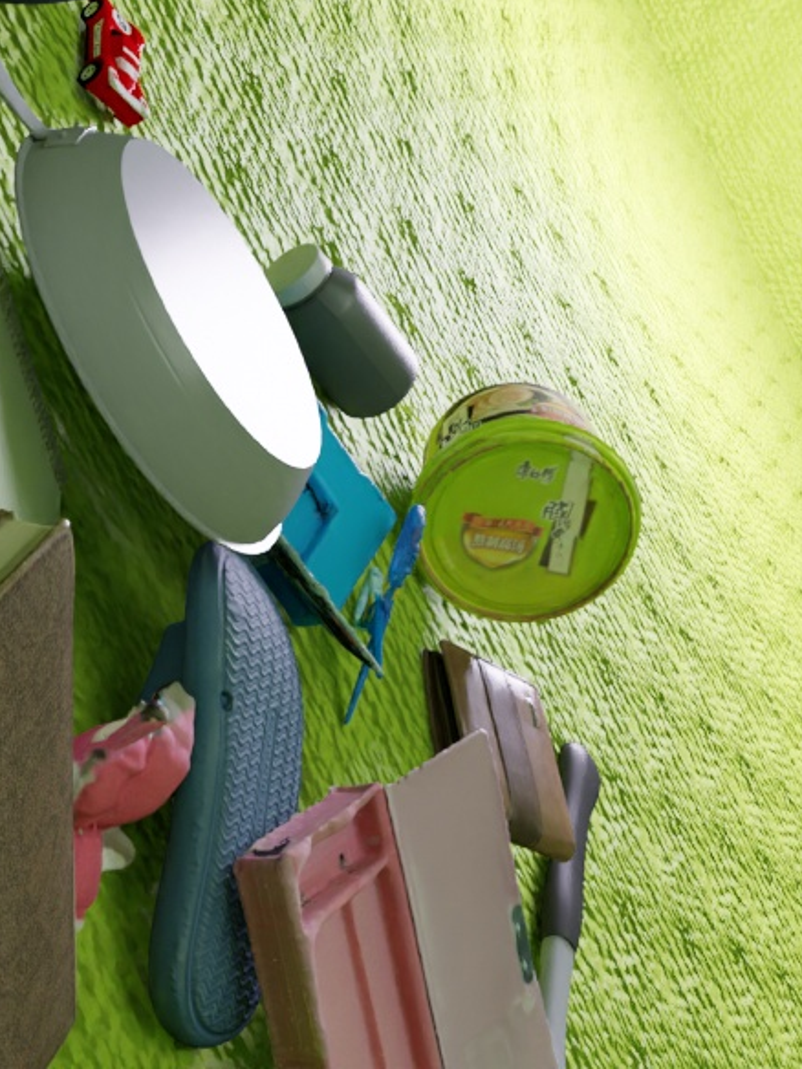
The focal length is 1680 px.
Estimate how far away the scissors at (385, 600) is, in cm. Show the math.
Opposite edges: (417, 504), (348, 723)
True size across the view ≈ 12.6 cm
Size in the image = sqrt((417 - 348)^2 + (723 - 504)^2) = 230 px
Distance = focal length * true size / size in the image = 1680 * 12.6 / 230 = 92.0 cm
